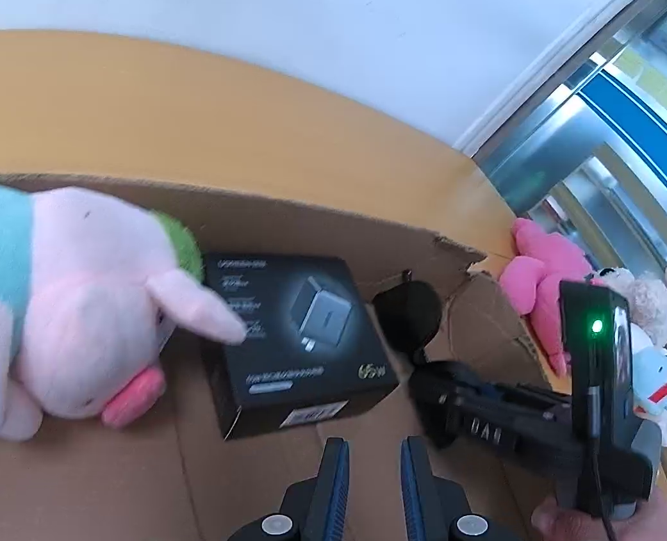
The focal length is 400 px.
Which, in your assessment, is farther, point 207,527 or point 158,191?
point 158,191

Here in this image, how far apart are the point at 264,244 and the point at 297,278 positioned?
0.03m

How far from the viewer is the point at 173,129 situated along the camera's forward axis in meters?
0.38

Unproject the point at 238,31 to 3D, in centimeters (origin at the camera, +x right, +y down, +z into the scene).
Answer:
(-16.9, -41.4, 57.1)

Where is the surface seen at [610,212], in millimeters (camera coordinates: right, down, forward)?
(632, -167, 746)

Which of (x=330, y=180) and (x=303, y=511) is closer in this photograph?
(x=303, y=511)

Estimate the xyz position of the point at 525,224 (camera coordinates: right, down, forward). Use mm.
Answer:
(373, -103, 710)

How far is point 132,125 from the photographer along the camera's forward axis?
1.145ft

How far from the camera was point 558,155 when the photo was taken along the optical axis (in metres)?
0.87

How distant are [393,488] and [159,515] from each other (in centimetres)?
14.8

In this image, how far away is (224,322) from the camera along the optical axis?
157mm

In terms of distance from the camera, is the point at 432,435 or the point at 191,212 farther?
the point at 432,435

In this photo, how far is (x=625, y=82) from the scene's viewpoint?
0.70m

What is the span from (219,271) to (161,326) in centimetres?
7.2

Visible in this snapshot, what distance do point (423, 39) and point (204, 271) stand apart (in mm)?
707

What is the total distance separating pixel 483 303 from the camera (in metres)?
0.34

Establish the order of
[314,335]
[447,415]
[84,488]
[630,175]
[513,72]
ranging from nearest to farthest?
1. [84,488]
2. [314,335]
3. [447,415]
4. [630,175]
5. [513,72]

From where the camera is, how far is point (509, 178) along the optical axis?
991 mm

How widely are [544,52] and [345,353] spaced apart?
0.94m

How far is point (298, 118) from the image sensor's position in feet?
1.80

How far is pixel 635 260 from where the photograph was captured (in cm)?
68.4

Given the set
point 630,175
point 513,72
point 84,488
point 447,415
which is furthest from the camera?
point 513,72

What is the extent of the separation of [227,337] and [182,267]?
3.8cm
